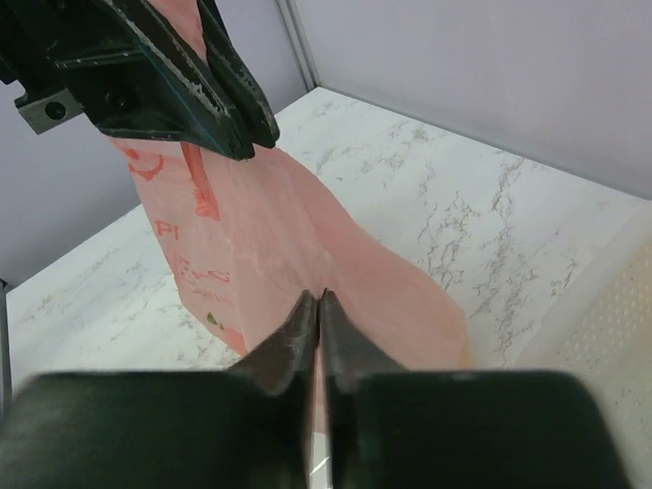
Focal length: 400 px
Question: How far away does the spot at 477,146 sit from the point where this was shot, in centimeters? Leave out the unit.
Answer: 56.6

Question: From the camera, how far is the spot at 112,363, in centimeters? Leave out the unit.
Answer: 50.0

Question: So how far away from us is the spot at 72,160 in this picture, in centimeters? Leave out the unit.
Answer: 69.8

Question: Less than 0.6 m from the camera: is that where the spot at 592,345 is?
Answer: yes

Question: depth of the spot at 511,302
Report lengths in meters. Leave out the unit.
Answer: 0.395

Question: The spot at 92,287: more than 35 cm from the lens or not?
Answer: yes

